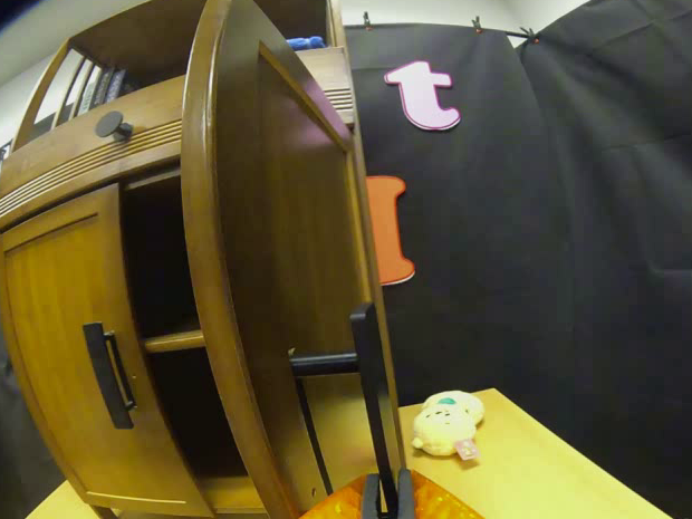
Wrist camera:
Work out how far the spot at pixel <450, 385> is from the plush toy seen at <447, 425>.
Approximately 34.6 centimetres.
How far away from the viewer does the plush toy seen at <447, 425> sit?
Approximately 64.6 centimetres.
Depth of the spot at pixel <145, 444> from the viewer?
Approximately 36.4 centimetres.
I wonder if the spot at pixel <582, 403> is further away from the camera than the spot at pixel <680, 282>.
Yes.
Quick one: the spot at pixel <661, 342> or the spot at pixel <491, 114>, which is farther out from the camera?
The spot at pixel <491, 114>.
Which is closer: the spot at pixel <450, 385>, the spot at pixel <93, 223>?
The spot at pixel <93, 223>.
